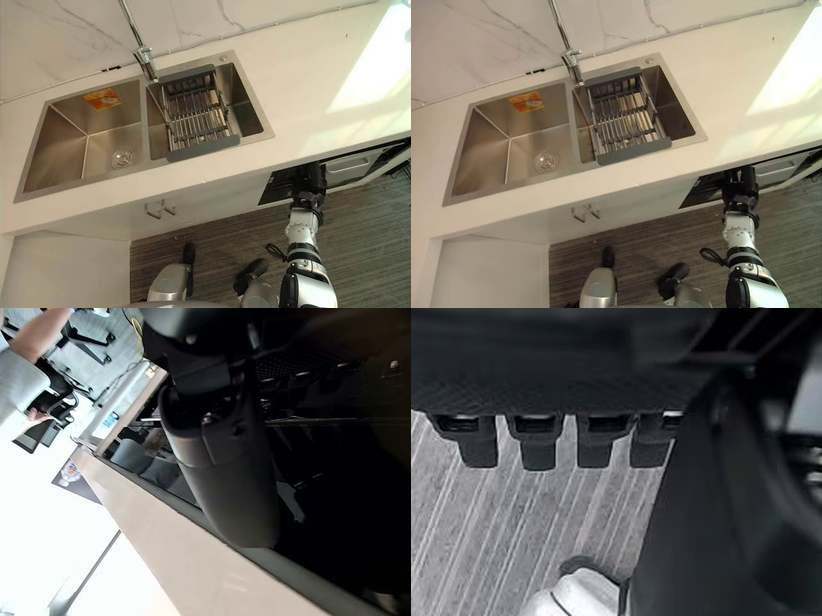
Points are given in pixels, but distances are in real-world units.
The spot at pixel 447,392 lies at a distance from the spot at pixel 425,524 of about 55.4 centimetres.
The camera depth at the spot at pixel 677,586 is 6.6 centimetres.
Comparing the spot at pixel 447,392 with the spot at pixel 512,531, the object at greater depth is the spot at pixel 512,531.
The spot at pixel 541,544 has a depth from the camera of 59.8 centimetres.
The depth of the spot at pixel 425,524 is 57.2 centimetres.
